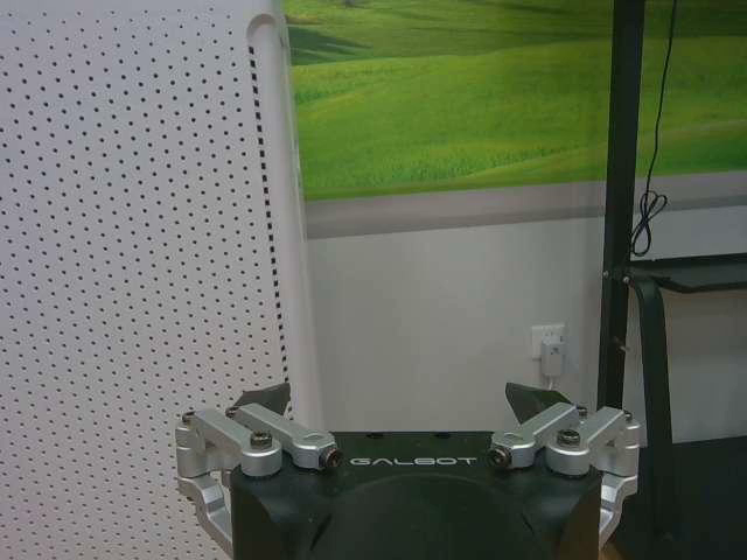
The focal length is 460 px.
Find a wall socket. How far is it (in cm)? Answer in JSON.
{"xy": [553, 333], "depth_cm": 112.8}
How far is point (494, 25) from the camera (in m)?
0.977
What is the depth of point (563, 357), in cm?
114.4
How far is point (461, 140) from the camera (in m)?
1.021
